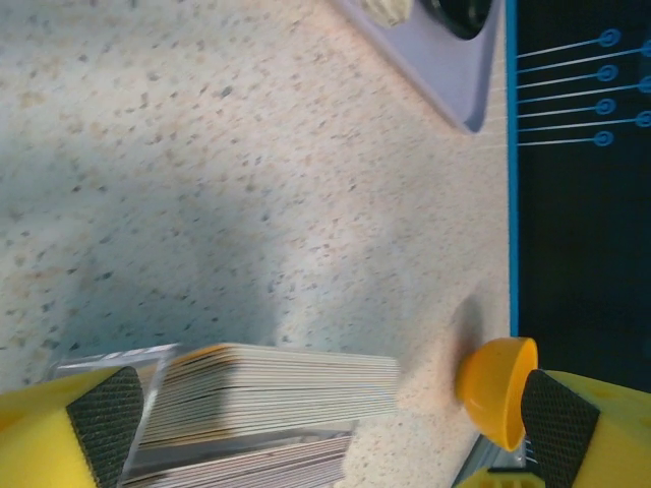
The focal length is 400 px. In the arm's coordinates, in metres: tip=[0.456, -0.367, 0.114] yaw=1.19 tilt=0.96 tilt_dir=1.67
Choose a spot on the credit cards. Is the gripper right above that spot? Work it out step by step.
Credit cards: at (285, 381)
Spot straight below the gripper: (138, 317)
Gap right in the picture ~ 0.009 m
Gap up in the picture ~ -0.008 m
Picture right, in the arm's axes = (cos(yaw), sin(yaw)) = (cos(1.19), sin(1.19)) = (0.372, 0.928)
Picture up, in the arm's axes = (-sin(yaw), cos(yaw)) = (-0.928, 0.372)
Move = gap right * picture right + gap up * picture up = 0.009 * (0.372, 0.928) + (-0.008) * (-0.928, 0.372) = (0.011, 0.005) m
New position = tip + move = (0.456, -0.367) + (0.011, 0.005) = (0.467, -0.362) m
Distance to move = sqrt(0.011**2 + 0.005**2) = 0.012 m
Lined up (within 0.02 m)? 0.012 < 0.02, so yes
